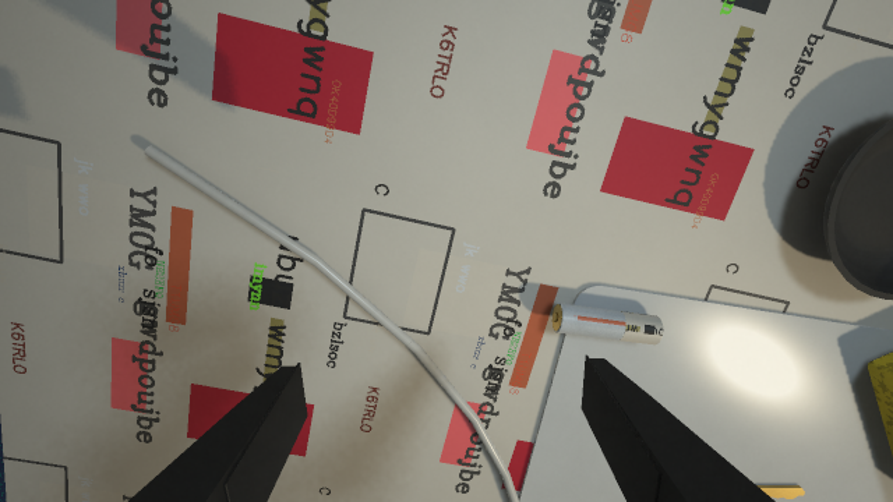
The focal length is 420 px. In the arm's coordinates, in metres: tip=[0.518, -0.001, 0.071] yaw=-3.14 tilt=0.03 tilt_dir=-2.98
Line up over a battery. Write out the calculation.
Battery: at (607, 324)
Going straight down, the gripper lands at: (438, 269)
Offset right in the picture ≈ 0.079 m
Offset up in the picture ≈ -0.025 m
Picture right, in the arm's axes = (cos(yaw), sin(yaw)) = (cos(-3.14), sin(-3.14)) = (-1.000, -0.002)
Picture up, in the arm's axes = (-sin(yaw), cos(yaw)) = (0.002, -1.000)
Move = offset right * picture right + offset up * picture up = 0.079 * (-1.000, -0.002) + (-0.025) * (0.002, -1.000) = (-0.079, 0.025) m
Target = tip + move = (0.518, -0.001) + (-0.079, 0.025) = (0.439, 0.024) m
Length of the move = sqrt((-0.079)^2 + 0.025^2) = 0.083 m
Lined up before moving (within 0.02 m)? 0.083 >= 0.02, so no
